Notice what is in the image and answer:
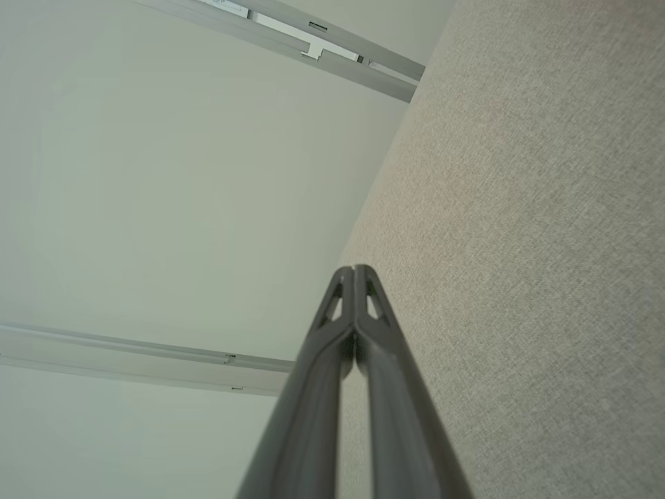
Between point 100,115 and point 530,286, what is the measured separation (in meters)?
0.852

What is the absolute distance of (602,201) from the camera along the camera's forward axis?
0.150m

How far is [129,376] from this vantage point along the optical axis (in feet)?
3.465

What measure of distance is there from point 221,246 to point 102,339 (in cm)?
53.6

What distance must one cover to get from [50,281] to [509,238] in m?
1.182

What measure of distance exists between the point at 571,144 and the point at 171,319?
45.62 inches

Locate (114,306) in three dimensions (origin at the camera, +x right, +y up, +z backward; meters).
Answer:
(-0.654, -0.174, -1.043)

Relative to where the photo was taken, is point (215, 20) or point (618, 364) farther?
point (215, 20)

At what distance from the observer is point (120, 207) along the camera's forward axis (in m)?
0.849

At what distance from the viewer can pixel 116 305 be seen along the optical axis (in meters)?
1.040

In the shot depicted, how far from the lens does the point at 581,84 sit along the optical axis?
0.559 feet

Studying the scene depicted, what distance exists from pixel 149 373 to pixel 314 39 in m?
1.075

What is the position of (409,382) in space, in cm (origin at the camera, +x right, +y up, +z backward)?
(1.5, -2.6, -6.5)

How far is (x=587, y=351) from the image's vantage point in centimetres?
14.6

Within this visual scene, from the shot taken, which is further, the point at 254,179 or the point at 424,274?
the point at 254,179

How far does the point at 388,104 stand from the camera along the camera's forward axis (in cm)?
73.6

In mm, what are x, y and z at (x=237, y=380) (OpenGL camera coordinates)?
(-320, -448, -1171)

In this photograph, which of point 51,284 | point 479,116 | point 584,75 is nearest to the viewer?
point 584,75

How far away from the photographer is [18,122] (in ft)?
2.334

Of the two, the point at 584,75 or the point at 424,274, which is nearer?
the point at 584,75

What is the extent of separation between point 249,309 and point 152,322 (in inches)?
12.24

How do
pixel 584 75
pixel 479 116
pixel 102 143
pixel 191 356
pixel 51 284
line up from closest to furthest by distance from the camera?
pixel 584 75 < pixel 479 116 < pixel 102 143 < pixel 51 284 < pixel 191 356

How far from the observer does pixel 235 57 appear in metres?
0.671
